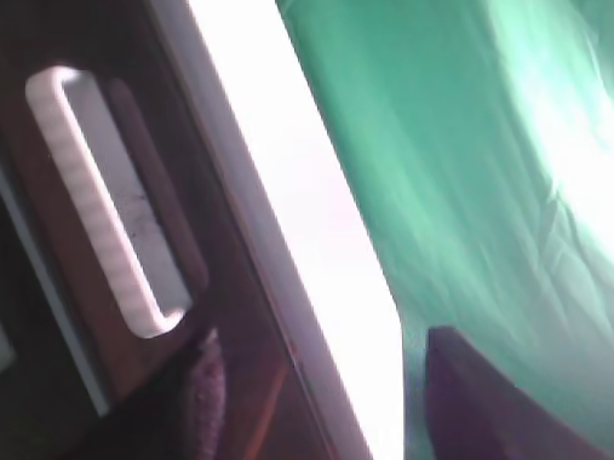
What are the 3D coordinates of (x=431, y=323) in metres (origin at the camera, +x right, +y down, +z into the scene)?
(0.103, 0.077, 0.495)

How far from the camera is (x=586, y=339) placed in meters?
0.47

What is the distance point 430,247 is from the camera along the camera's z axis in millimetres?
479

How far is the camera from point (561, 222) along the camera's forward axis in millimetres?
456

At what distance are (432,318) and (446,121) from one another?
162mm

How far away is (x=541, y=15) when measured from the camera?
1.392ft

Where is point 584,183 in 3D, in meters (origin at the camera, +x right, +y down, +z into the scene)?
(0.210, -0.035, 0.446)

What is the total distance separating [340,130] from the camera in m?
0.47

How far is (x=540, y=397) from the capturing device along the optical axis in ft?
1.63

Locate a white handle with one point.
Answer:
(102, 201)

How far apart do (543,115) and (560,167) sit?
4.2 centimetres

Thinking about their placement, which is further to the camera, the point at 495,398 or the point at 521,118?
the point at 521,118

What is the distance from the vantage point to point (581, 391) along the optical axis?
48.7 centimetres

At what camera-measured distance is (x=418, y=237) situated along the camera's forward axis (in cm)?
47.9

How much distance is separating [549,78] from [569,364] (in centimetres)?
22.9

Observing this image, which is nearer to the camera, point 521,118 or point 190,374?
point 190,374
